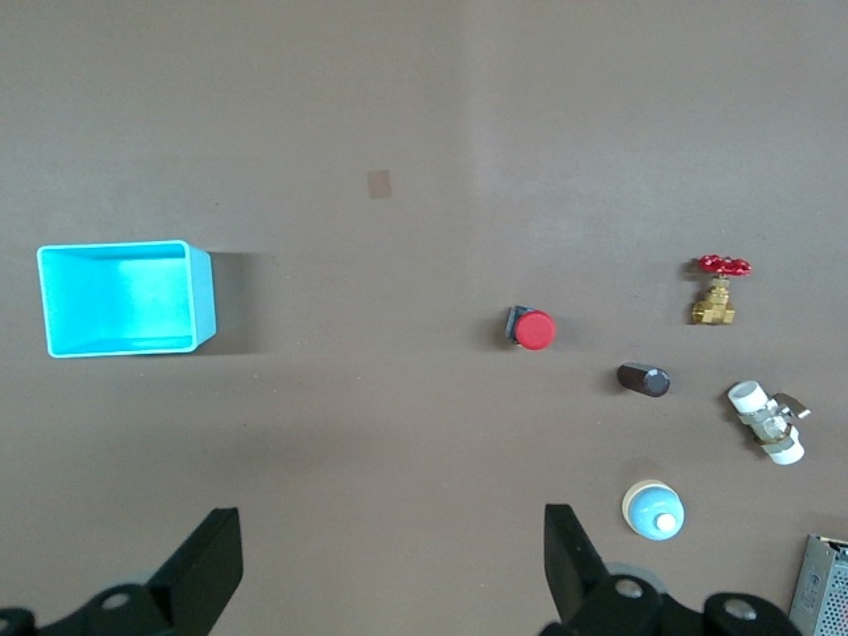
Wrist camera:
required jaw opening for the red button (millimeters) = 40
measured depth of the red button (millimeters) = 497
